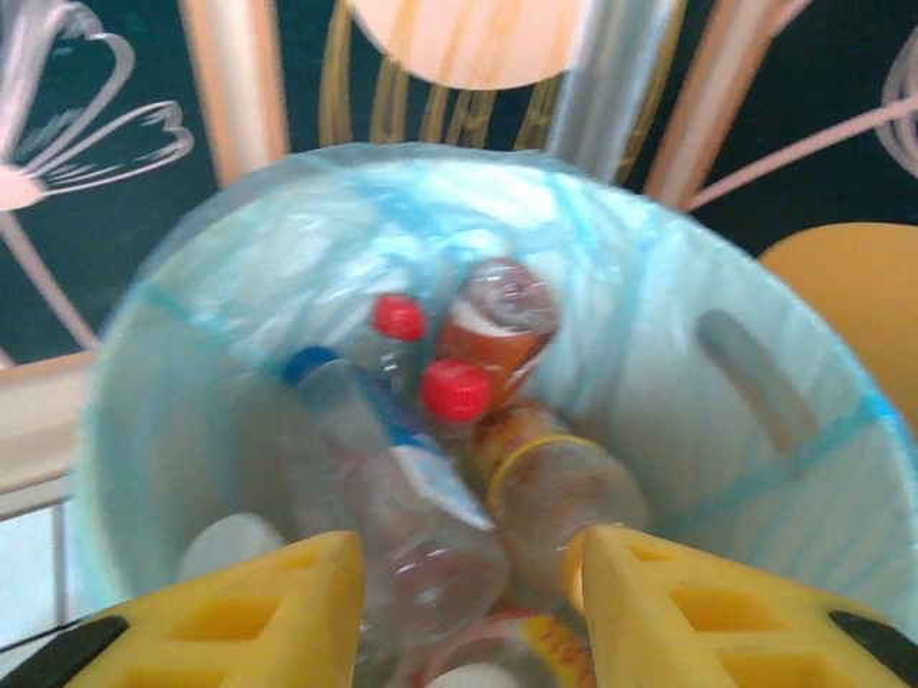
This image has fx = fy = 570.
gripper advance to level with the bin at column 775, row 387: 5.5 inches.
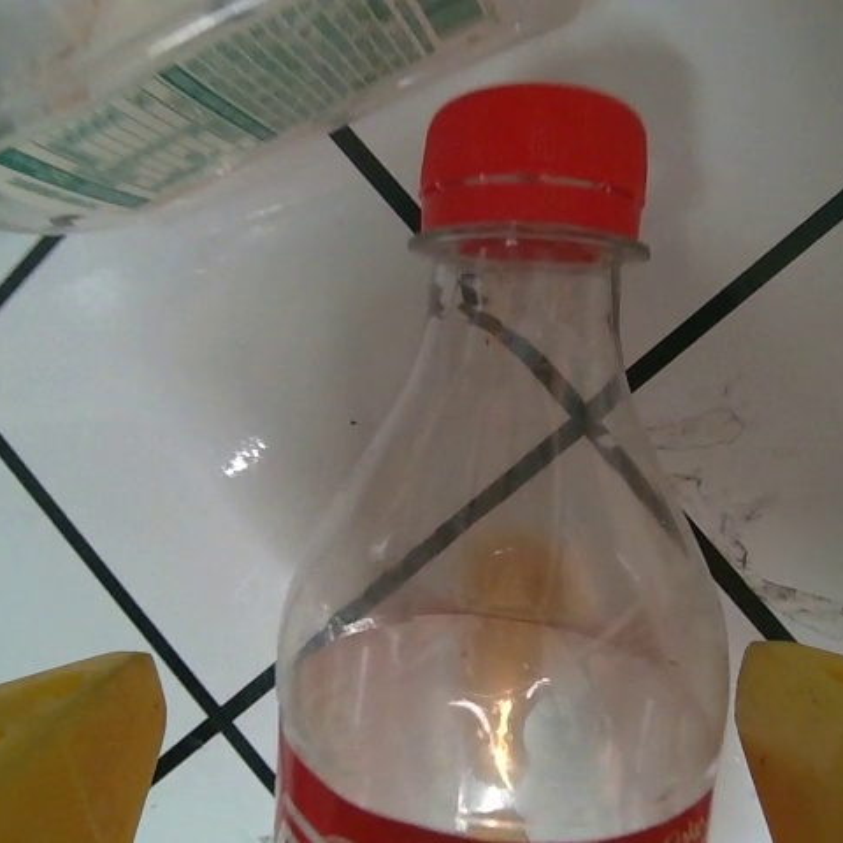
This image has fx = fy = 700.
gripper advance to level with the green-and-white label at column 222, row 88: 1.4 inches.
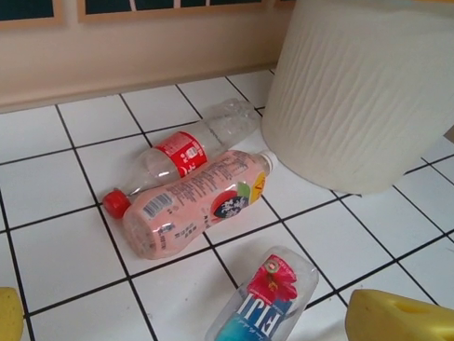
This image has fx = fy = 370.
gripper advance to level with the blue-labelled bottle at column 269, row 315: 6.1 inches.
